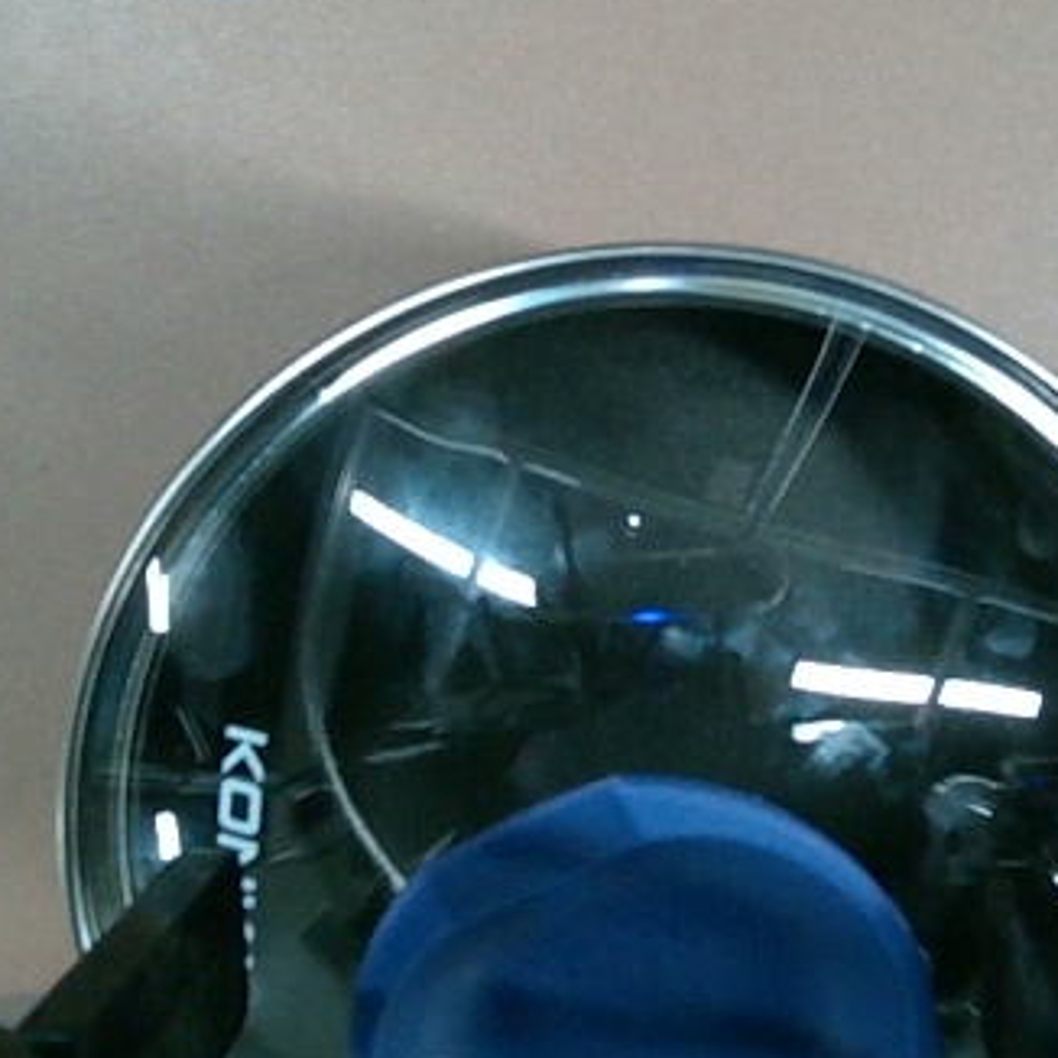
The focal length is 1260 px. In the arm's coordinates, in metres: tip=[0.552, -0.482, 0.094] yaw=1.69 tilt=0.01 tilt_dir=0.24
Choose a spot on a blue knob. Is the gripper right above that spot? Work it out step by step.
Blue knob: pixel (637, 1046)
Spot straight below the gripper: (616, 934)
Gap right in the picture: about 0.004 m
Gap up in the picture: about 0.003 m
Picture right, in the arm's axes = (cos(yaw), sin(yaw)) = (cos(1.69), sin(1.69)) = (-0.119, 0.993)
Picture up, in the arm's axes = (-sin(yaw), cos(yaw)) = (-0.993, -0.119)
Move = gap right * picture right + gap up * picture up = 0.004 * (-0.119, 0.993) + 0.003 * (-0.993, -0.119) = (-0.003, 0.004) m
Goal = tip + move = (0.552, -0.482) + (-0.003, 0.004) = (0.549, -0.478) m
Length of the move = sqrt((-0.003)^2 + 0.004^2) = 0.005 m
Lined up (within 0.02 m)? 0.005 < 0.02, so yes
